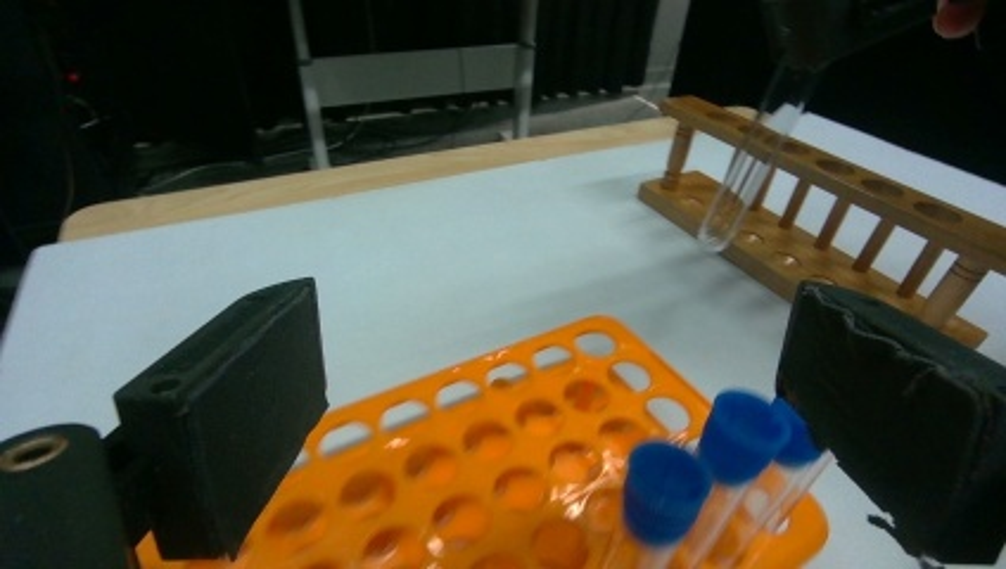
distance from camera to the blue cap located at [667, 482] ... 0.10m.
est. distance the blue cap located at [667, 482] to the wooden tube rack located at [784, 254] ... 0.32m.
